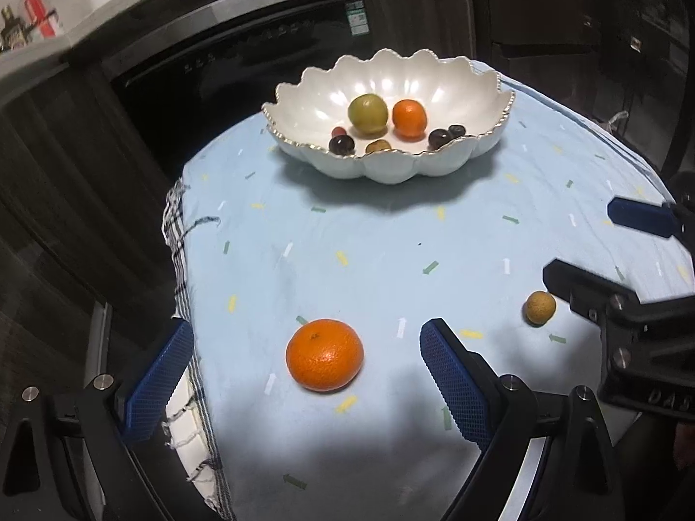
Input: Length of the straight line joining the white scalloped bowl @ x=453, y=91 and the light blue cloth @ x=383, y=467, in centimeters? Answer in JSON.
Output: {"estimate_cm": 40.2}
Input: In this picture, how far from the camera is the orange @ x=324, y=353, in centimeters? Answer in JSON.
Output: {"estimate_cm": 15.1}
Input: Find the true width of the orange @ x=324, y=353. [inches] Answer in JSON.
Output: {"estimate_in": 1.7}
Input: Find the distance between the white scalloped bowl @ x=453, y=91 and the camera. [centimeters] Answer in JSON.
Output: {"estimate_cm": 32.0}
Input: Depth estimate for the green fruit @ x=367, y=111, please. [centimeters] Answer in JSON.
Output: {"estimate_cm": 29.8}
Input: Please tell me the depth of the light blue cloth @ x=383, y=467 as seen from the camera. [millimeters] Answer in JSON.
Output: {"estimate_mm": 125}
